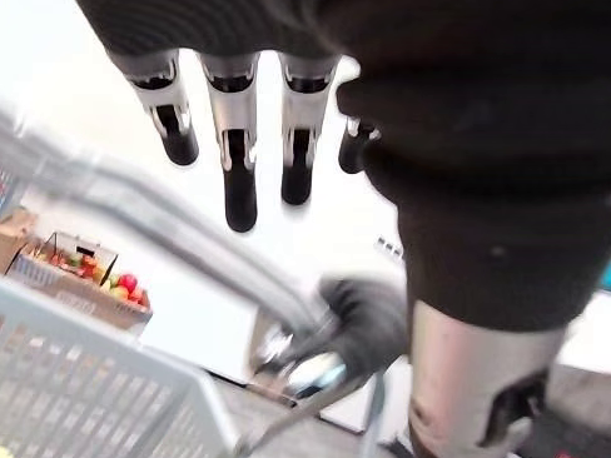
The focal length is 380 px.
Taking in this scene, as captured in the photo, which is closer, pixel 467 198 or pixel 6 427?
pixel 467 198

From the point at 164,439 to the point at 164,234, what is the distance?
0.212 m

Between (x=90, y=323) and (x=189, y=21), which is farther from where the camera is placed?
(x=90, y=323)

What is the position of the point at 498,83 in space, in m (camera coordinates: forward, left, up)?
(0.079, -0.037, 0.028)

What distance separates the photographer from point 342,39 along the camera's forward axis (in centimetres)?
8.8

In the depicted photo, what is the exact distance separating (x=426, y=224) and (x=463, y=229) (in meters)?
0.019

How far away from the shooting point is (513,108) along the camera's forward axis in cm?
8.0

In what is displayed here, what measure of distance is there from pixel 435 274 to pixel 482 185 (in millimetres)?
46

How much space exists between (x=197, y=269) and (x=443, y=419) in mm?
115

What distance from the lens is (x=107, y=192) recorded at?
0.483ft

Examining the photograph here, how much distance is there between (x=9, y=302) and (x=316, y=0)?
279 millimetres

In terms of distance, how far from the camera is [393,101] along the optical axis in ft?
0.284

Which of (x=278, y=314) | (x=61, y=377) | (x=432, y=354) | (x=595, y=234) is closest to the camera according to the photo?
(x=595, y=234)

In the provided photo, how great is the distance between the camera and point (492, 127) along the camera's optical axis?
7.9 centimetres

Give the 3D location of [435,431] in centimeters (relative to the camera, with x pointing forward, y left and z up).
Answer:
(13.1, -4.6, -7.2)

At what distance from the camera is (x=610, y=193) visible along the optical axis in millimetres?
72

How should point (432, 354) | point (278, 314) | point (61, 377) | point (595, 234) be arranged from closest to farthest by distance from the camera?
point (595, 234)
point (432, 354)
point (278, 314)
point (61, 377)

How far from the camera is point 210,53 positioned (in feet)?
0.308

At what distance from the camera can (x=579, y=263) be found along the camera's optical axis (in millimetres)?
74

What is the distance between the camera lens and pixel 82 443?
273mm

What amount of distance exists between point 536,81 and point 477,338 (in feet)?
0.203

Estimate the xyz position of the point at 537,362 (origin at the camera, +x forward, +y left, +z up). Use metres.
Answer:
(0.102, -0.062, -0.036)

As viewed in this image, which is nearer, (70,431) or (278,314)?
(278,314)
